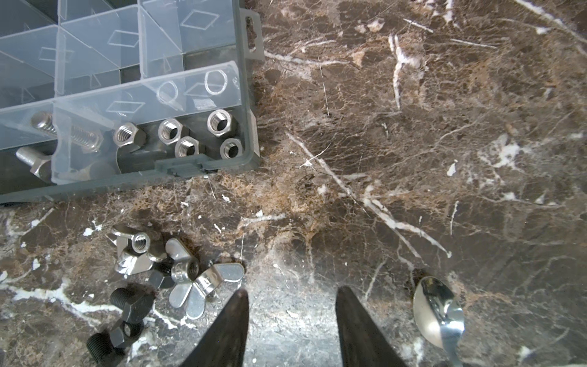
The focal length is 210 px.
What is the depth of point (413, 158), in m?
0.184
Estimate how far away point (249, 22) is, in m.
0.172
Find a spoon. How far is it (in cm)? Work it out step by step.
Pixel: (439, 316)
Endpoints: (422, 334), (462, 311)
Apparent size = sqrt((462 - 422)^2 + (334 - 311)^2) = 46 px
Actual size ≈ 3.4 cm
Depth = focal length * actual size / apparent size = 210 * 3.4 / 46 = 15.5 cm
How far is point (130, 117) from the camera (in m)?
0.198
